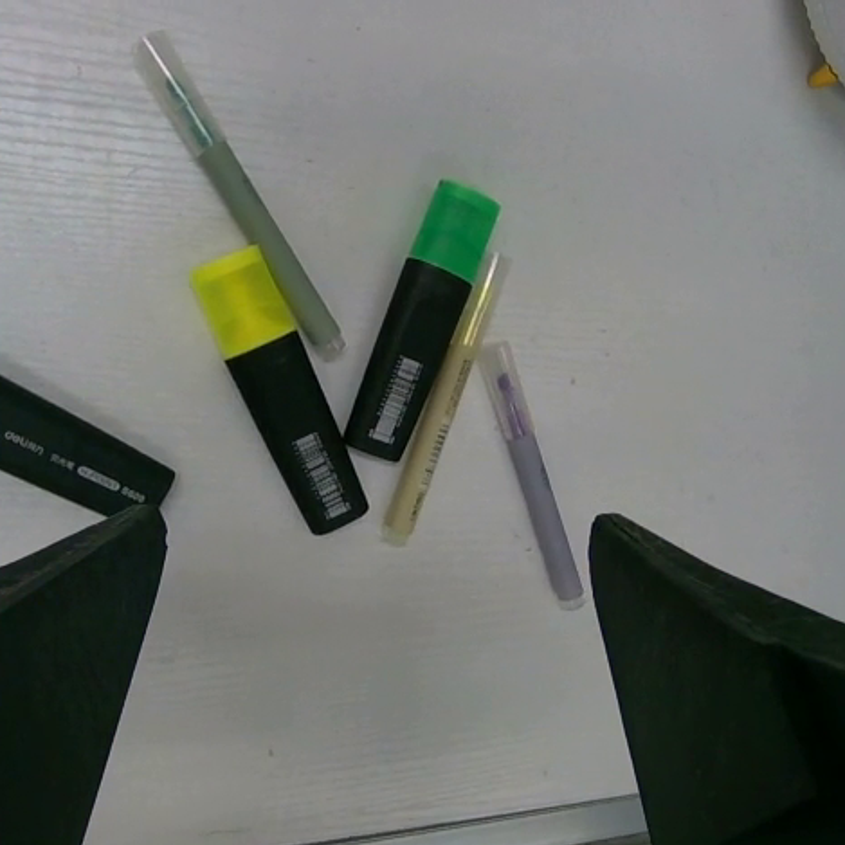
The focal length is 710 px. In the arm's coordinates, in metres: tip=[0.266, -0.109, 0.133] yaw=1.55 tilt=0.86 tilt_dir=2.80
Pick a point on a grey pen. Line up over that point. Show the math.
Grey pen: at (163, 71)
Going straight down, the gripper lands at: (280, 466)
Offset right in the image ≈ -0.038 m
Offset up in the image ≈ 0.132 m
Image right, in the arm's axes = (cos(yaw), sin(yaw)) = (cos(1.55), sin(1.55)) = (0.021, 1.000)
Image up, in the arm's axes = (-sin(yaw), cos(yaw)) = (-1.000, 0.021)
Move = offset right * image right + offset up * image up = -0.038 * (0.021, 1.000) + 0.132 * (-1.000, 0.021) = (-0.133, -0.035) m
Target = tip + move = (0.266, -0.109) + (-0.133, -0.035) = (0.133, -0.144) m
Length of the move = sqrt((-0.133)^2 + (-0.035)^2) = 0.138 m
Lined up to begin with (within 0.02 m)? 0.138 >= 0.02, so no
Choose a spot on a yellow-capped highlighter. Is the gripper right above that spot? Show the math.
Yellow-capped highlighter: at (247, 314)
Going straight down, the gripper lands at: (280, 466)
Offset right in the image ≈ -0.012 m
Offset up in the image ≈ 0.053 m
Image right, in the arm's axes = (cos(yaw), sin(yaw)) = (cos(1.55), sin(1.55)) = (0.021, 1.000)
Image up, in the arm's axes = (-sin(yaw), cos(yaw)) = (-1.000, 0.021)
Move = offset right * image right + offset up * image up = -0.012 * (0.021, 1.000) + 0.053 * (-1.000, 0.021) = (-0.053, -0.011) m
Target = tip + move = (0.266, -0.109) + (-0.053, -0.011) = (0.213, -0.120) m
Length of the move = sqrt((-0.053)^2 + (-0.011)^2) = 0.054 m
Lined up (within 0.02 m)? 0.054 >= 0.02, so no
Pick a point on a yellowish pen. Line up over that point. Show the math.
Yellowish pen: at (447, 391)
Going straight down, the gripper lands at: (280, 466)
Offset right in the image ≈ 0.063 m
Offset up in the image ≈ 0.027 m
Image right, in the arm's axes = (cos(yaw), sin(yaw)) = (cos(1.55), sin(1.55)) = (0.021, 1.000)
Image up, in the arm's axes = (-sin(yaw), cos(yaw)) = (-1.000, 0.021)
Move = offset right * image right + offset up * image up = 0.063 * (0.021, 1.000) + 0.027 * (-1.000, 0.021) = (-0.026, 0.064) m
Target = tip + move = (0.266, -0.109) + (-0.026, 0.064) = (0.240, -0.045) m
Length of the move = sqrt((-0.026)^2 + 0.064^2) = 0.069 m
Lined up to begin with (within 0.02 m)? 0.069 >= 0.02, so no
